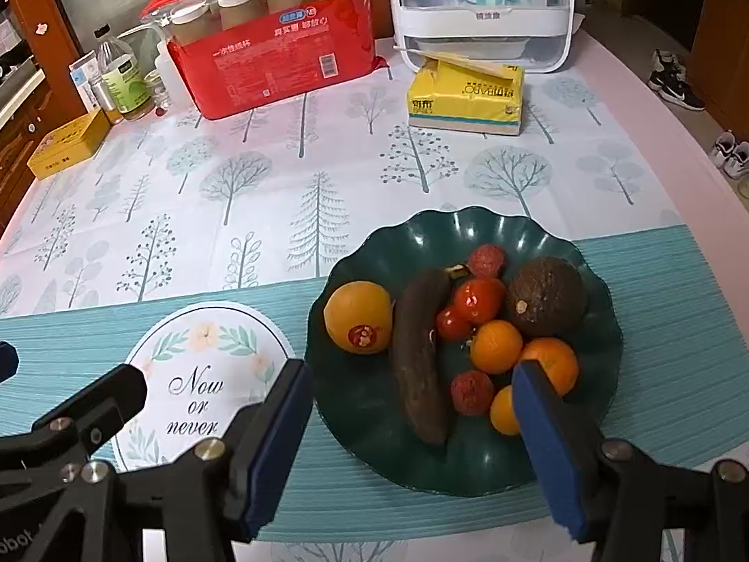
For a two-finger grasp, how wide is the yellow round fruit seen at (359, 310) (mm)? 49 mm
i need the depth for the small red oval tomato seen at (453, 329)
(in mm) 297 mm
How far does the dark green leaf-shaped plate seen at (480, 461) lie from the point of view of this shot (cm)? 24.9 cm
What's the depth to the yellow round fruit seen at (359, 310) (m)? 0.287 m
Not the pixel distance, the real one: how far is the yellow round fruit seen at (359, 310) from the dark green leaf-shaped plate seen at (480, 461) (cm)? 13.2 cm
